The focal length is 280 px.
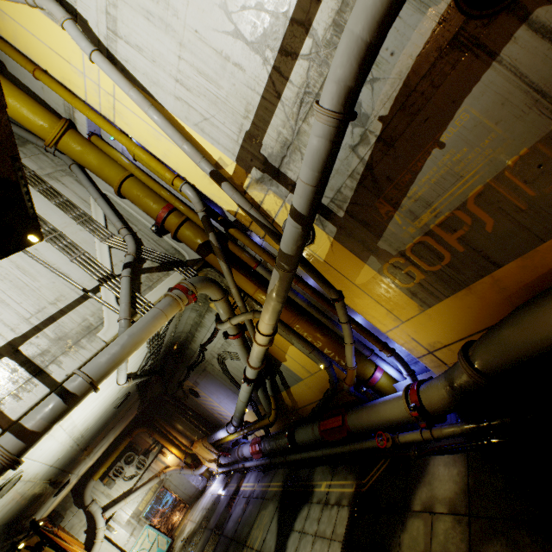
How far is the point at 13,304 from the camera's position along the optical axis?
610cm

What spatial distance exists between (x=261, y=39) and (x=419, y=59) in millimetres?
2587

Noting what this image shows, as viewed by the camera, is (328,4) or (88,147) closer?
(328,4)

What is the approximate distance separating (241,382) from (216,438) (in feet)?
18.5

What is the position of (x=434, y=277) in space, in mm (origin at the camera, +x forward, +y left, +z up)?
(5723, -3282, -27)

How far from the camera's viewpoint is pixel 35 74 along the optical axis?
7035mm

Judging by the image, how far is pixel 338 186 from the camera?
18.2 feet

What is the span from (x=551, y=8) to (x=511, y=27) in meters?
0.35

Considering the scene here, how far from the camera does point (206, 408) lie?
17578mm

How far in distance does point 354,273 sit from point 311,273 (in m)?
1.02

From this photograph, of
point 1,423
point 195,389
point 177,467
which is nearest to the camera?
point 1,423

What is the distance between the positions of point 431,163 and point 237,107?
3.82 meters

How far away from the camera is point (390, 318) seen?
685 centimetres

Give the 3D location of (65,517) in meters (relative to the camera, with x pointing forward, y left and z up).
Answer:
(16.59, 12.63, -14.49)

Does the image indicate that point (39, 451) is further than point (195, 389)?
No

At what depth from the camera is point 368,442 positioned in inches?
299

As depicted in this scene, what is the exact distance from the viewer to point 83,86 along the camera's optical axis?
7082 mm

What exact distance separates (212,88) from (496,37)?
4638 mm

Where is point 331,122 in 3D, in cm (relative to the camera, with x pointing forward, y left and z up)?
(384, -77, 213)

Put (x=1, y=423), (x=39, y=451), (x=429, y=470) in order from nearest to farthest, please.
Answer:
1. (x=1, y=423)
2. (x=429, y=470)
3. (x=39, y=451)

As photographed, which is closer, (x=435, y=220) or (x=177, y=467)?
(x=435, y=220)

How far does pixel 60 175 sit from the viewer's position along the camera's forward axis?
845cm

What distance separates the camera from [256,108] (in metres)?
5.40
